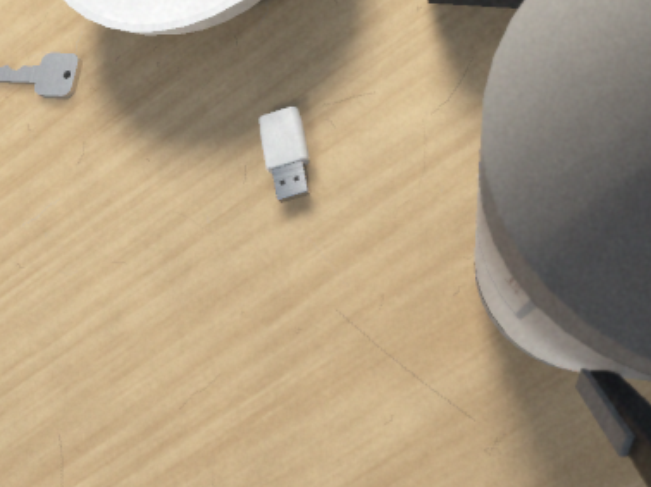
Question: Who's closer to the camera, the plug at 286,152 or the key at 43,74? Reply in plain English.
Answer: Pretty sure it's the plug.

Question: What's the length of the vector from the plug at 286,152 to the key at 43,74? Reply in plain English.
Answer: approx 12.6 centimetres

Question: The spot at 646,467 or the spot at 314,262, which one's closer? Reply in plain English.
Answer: The spot at 646,467 is nearer.

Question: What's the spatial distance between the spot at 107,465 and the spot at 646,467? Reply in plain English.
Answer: Approximately 18.1 centimetres.

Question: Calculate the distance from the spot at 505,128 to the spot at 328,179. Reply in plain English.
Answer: Roughly 13.0 centimetres in a straight line.

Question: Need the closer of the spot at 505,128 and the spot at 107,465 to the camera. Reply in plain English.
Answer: The spot at 505,128 is in front.

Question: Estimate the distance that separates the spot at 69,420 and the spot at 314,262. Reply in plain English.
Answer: Just about 11.3 centimetres.

